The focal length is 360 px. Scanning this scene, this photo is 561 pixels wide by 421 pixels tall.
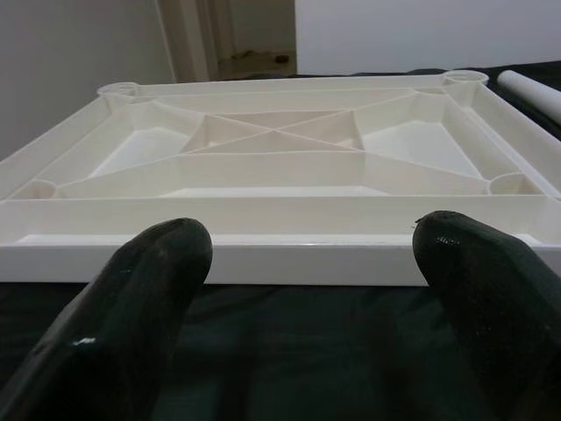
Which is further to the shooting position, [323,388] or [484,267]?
[323,388]

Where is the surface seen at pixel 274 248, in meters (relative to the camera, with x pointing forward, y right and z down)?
(0.188, -0.006, 0.021)

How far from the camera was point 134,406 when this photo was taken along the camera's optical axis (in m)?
0.061

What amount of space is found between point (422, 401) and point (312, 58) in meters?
0.517

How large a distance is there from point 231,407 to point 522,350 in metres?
0.124

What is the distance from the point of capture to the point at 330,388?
0.154m

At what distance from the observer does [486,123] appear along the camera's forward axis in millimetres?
345

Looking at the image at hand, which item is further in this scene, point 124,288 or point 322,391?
point 322,391

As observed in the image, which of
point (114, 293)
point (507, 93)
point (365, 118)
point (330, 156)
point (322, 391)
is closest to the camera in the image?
point (114, 293)

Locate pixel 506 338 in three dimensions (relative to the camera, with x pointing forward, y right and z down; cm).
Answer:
(6.6, 4.1, 2.4)

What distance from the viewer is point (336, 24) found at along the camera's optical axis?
1.736ft

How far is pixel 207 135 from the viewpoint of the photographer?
0.343 meters

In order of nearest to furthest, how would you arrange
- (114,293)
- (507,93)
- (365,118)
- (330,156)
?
(114,293) → (330,156) → (365,118) → (507,93)

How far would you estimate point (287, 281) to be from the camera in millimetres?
198

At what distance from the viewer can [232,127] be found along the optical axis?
13.58 inches

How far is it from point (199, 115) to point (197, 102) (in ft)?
0.079

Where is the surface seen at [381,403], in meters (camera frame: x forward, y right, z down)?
(0.148, 0.040, 0.082)

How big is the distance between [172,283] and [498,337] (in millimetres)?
65

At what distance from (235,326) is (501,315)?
0.139 m

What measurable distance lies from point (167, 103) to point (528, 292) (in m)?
0.394

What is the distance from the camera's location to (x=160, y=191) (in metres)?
0.288

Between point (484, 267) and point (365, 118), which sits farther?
point (365, 118)

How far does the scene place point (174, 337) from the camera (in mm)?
77
